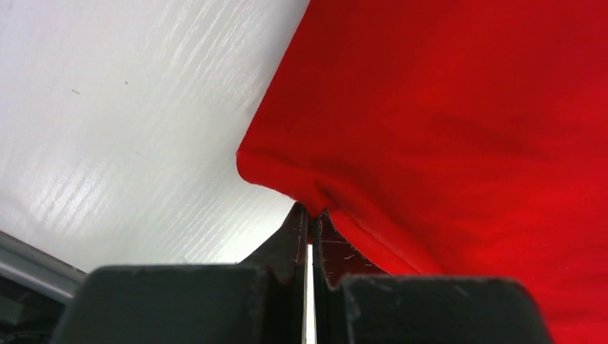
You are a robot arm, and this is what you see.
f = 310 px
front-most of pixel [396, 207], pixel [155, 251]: pixel [396, 207]
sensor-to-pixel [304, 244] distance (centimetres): 9.6
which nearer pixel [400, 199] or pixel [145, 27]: pixel [145, 27]
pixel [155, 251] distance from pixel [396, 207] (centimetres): 14.4
